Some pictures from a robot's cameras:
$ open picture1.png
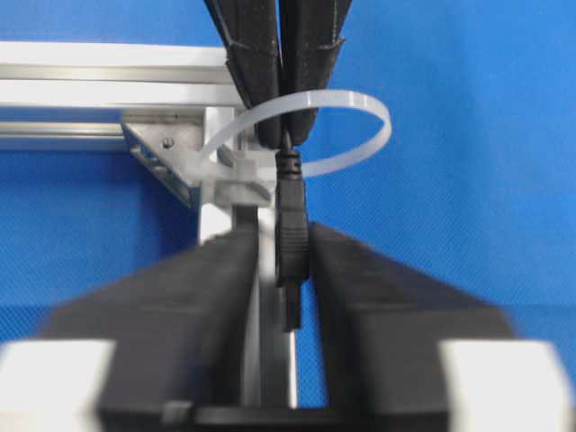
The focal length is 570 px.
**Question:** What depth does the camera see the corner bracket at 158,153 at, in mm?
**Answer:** 198

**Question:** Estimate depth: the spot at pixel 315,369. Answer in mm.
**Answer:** 189

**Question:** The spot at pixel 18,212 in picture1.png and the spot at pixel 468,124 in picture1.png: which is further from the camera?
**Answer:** spot at pixel 468,124 in picture1.png

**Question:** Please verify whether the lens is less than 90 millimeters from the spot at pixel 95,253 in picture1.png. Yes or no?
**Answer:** No.

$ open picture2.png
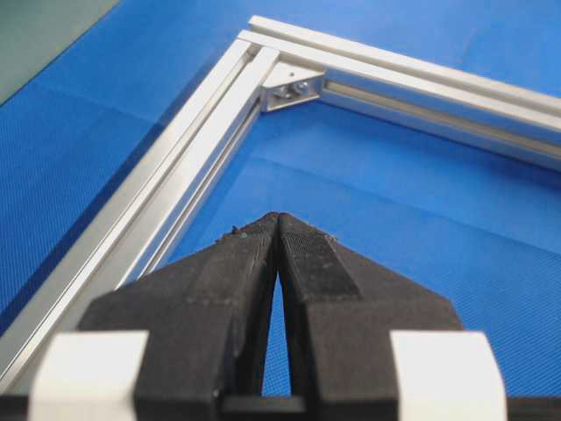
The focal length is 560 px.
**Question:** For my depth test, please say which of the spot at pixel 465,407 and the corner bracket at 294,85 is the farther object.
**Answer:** corner bracket at 294,85

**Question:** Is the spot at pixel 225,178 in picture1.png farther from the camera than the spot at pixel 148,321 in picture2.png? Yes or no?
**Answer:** Yes.

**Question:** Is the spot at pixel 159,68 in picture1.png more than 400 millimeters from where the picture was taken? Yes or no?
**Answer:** No.

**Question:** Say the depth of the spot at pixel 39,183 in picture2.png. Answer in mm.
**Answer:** 295

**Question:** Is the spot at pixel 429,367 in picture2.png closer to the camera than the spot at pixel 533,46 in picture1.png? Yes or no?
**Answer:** Yes.

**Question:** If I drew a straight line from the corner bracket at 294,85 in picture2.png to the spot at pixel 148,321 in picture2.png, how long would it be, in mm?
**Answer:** 280

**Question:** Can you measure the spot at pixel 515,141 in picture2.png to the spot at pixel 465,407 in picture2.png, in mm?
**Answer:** 295

